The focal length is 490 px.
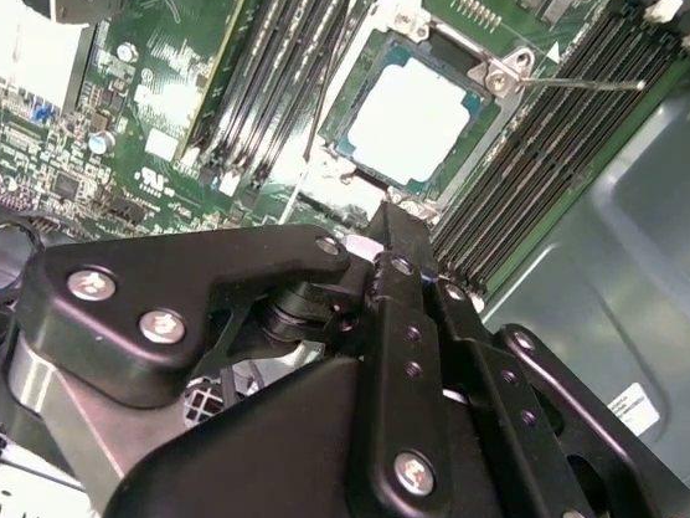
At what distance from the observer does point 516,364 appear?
0.103m

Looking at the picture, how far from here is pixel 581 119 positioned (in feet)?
0.712

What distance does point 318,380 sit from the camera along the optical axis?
3.25 inches

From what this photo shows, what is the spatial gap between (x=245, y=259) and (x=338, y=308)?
0.094 feet

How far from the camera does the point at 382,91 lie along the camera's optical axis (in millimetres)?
212

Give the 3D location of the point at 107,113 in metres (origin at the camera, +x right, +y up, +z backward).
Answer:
(-0.111, 0.068, -0.233)

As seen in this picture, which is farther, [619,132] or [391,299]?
[619,132]

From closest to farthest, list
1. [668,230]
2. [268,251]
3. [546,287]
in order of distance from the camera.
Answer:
[268,251], [668,230], [546,287]

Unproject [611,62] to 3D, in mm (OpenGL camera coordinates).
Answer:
(113, 83, -203)

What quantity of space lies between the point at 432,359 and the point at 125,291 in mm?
54

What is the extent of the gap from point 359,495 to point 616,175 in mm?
217

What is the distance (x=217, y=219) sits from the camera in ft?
0.847

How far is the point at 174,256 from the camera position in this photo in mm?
88

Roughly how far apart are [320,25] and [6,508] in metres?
0.287

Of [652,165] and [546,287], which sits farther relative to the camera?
[546,287]

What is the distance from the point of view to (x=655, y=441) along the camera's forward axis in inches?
5.72

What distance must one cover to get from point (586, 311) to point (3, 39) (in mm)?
272

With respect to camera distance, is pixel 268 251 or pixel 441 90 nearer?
pixel 268 251

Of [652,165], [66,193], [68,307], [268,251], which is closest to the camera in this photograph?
[68,307]

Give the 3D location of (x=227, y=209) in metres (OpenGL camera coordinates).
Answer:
(-0.060, 0.026, -0.255)

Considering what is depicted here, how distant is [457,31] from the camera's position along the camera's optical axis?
0.663 ft

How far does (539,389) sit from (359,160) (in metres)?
0.145

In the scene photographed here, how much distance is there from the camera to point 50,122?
23.8 centimetres
